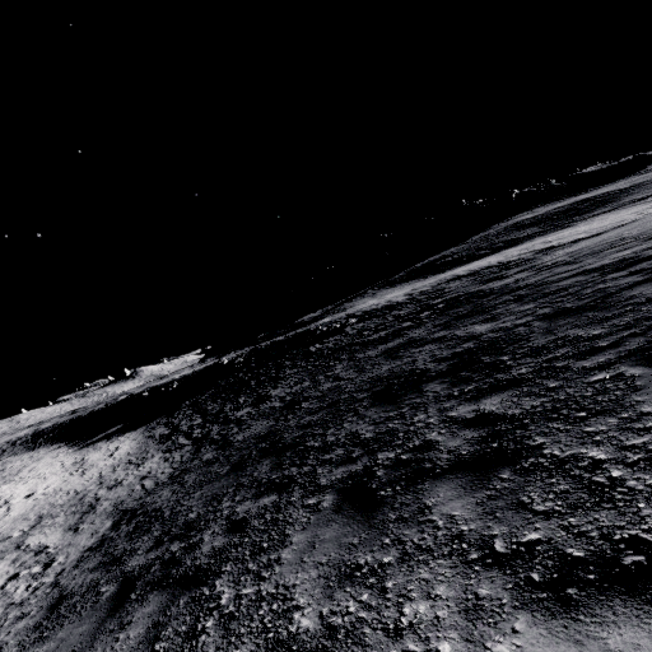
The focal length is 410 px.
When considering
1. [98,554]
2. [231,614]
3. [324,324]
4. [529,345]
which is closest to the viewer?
[231,614]

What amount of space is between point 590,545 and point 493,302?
462 inches

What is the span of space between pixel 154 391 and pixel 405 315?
83.2ft

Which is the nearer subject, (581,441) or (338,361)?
(581,441)

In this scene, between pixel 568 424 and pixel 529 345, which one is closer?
pixel 568 424

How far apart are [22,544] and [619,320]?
16.5 meters

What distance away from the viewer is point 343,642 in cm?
295

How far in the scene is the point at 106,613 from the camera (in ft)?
19.3

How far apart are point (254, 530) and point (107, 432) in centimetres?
2897

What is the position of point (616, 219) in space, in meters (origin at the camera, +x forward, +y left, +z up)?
(24.88, -18.20, 6.58)

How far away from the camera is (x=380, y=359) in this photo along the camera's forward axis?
45.9ft

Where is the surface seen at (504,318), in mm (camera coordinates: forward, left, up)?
(10382, -4658, 160)

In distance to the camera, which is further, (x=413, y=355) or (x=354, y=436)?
(x=413, y=355)

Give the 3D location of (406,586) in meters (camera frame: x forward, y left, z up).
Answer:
(3.18, -0.65, -2.09)

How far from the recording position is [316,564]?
4195 mm

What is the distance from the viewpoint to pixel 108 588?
682cm

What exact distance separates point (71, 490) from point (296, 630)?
18220 mm

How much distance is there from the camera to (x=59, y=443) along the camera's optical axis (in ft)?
112

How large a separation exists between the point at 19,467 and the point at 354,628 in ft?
110

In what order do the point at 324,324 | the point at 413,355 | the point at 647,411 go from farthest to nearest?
the point at 324,324, the point at 413,355, the point at 647,411

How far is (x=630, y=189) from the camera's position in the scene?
43335 mm

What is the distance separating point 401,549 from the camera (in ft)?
12.1

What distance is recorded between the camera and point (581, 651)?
78.6 inches
